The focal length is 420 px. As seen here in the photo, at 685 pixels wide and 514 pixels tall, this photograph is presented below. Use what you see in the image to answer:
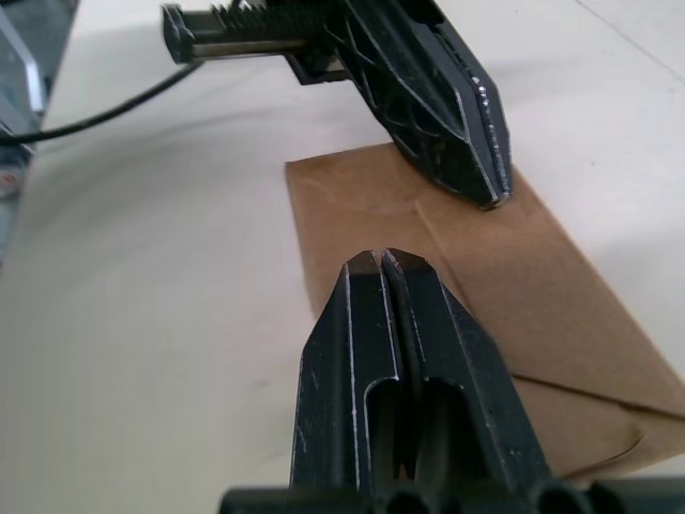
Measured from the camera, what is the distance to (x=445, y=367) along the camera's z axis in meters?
0.060

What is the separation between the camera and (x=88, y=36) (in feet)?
1.054

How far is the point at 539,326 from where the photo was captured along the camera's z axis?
96mm

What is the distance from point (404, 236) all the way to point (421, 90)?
4.0cm

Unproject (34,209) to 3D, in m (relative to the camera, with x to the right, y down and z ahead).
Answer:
(-0.156, -0.023, 0.211)

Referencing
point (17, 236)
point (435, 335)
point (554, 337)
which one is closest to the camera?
point (435, 335)

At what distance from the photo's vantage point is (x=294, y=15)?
5.07 inches

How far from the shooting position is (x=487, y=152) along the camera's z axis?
4.33 inches

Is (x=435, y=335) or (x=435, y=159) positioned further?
(x=435, y=159)

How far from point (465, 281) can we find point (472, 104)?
0.151ft

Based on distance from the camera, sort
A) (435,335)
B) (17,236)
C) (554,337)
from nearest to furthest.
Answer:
(435,335), (554,337), (17,236)

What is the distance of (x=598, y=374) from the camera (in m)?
0.089

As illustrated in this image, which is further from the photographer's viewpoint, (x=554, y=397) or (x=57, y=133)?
(x=57, y=133)

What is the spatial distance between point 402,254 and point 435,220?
0.030 meters

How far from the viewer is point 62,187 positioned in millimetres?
219

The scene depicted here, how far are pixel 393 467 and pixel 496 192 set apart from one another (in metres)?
0.076

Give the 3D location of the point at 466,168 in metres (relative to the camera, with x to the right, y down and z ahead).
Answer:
(0.033, -0.023, 0.111)

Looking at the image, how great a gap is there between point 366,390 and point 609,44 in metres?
0.346

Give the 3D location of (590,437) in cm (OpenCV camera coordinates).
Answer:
(4.8, 3.5, 8.0)

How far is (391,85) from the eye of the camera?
0.376ft

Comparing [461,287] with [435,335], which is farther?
[461,287]

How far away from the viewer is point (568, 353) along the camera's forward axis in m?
0.091

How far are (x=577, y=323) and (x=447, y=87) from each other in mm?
66
